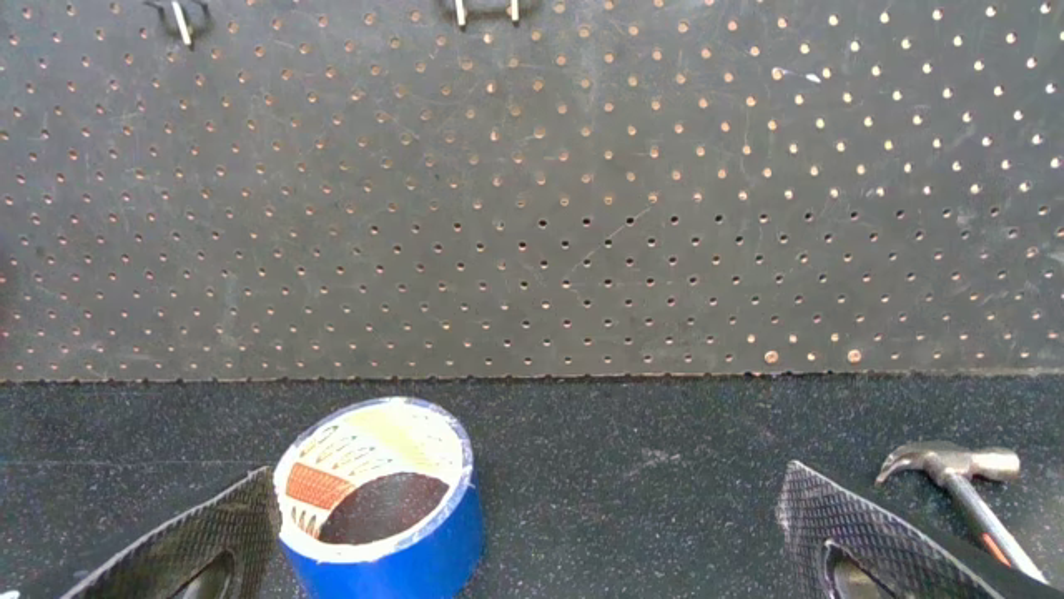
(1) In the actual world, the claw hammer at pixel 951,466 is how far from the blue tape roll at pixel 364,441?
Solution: about 11.4 inches
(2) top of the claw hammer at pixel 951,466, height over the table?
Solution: about 0.6 inches
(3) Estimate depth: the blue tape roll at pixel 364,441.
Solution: about 10.8 inches
